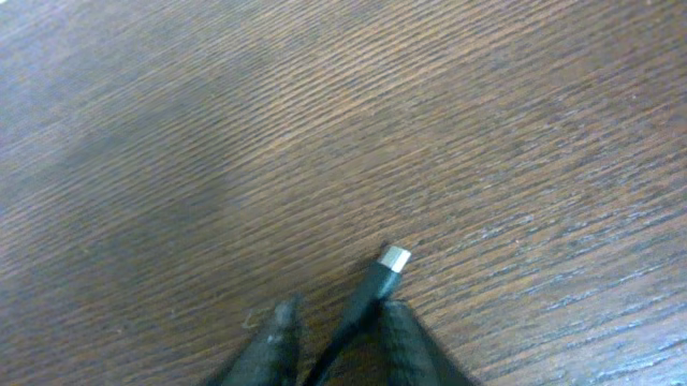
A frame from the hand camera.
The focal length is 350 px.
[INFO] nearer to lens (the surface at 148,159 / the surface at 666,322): the surface at 666,322
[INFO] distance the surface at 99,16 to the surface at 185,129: 9 centimetres
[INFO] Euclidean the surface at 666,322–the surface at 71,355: 18 centimetres
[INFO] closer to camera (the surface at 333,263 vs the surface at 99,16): the surface at 333,263
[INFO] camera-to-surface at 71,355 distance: 12 centimetres
